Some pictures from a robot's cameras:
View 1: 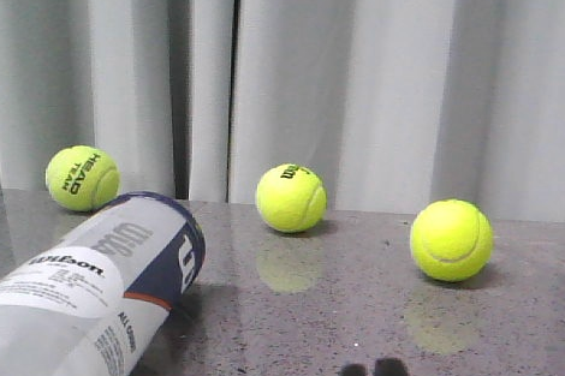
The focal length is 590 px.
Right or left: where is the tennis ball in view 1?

right

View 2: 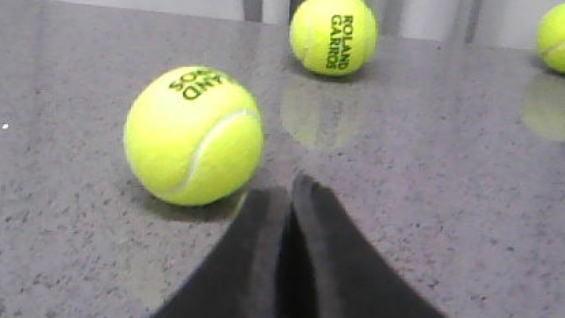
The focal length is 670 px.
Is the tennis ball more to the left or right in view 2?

left

